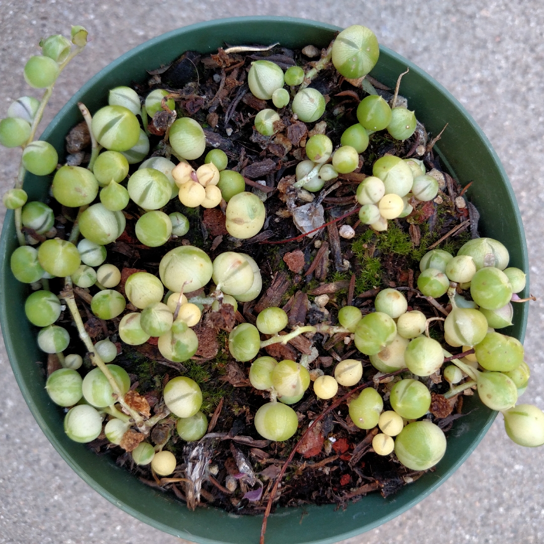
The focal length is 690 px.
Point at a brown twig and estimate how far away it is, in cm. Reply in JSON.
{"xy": [450, 233], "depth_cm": 19.7}
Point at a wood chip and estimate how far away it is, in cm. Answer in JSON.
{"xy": [336, 247], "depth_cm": 19.3}
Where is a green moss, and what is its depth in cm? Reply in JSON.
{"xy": [368, 274], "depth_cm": 19.3}
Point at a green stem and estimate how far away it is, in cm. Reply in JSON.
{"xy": [32, 135], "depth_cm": 17.1}
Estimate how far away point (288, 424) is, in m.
0.179
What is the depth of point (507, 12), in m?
0.236
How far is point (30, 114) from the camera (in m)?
0.172
